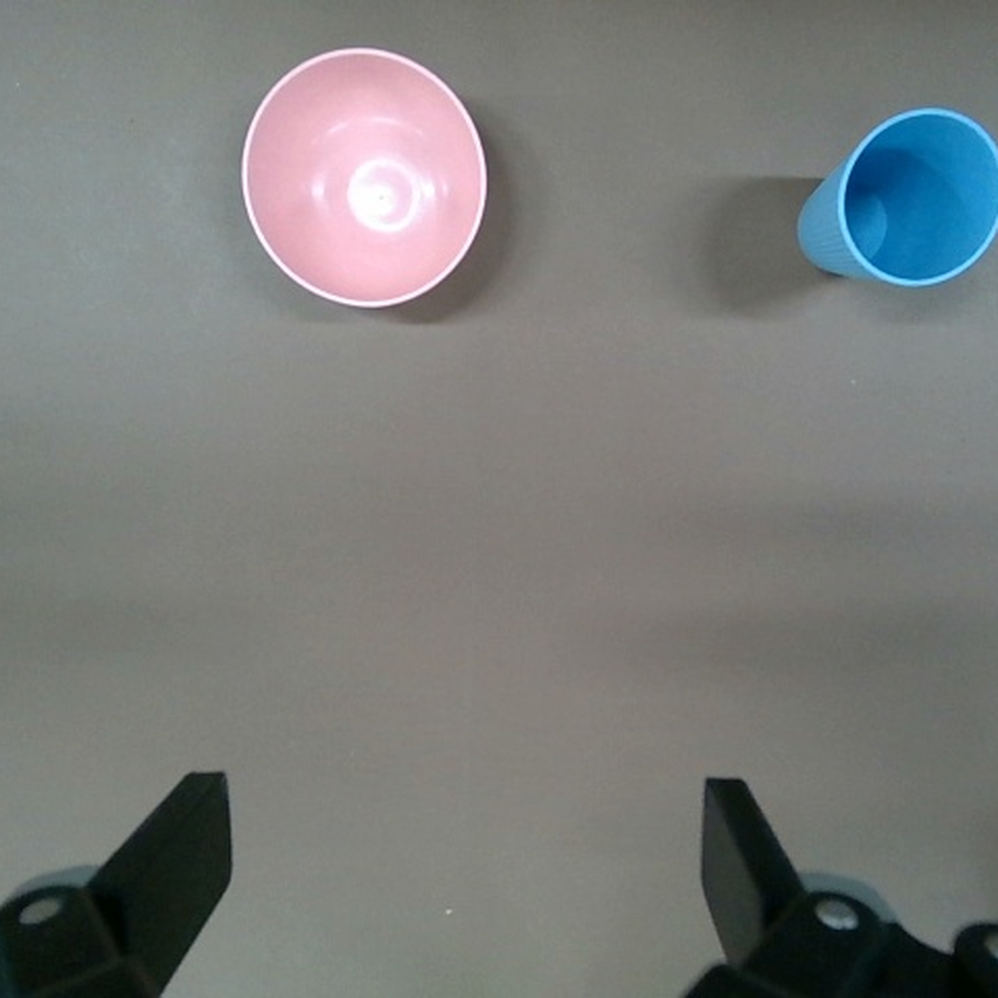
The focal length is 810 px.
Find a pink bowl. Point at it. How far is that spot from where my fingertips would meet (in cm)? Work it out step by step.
Where the fingertips would meet: pixel (474, 795), depth ≈ 16.4 cm
Pink bowl: pixel (362, 175), depth ≈ 48.2 cm
Ahead = object depth - fingertip depth = 48.2 - 16.4 = 31.8 cm
Right of the fingertips ≈ -8.8 cm
Down from the fingertips ≈ -25.6 cm
Straight-line distance = √(ahead² + right² + down²) = √(31.8² + (-8.8)² + (-25.6)²) = 41.8 cm
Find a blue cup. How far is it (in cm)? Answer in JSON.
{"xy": [911, 208], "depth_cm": 46.5}
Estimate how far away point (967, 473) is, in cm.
52.5
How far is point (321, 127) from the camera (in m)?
0.463
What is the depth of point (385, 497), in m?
0.533
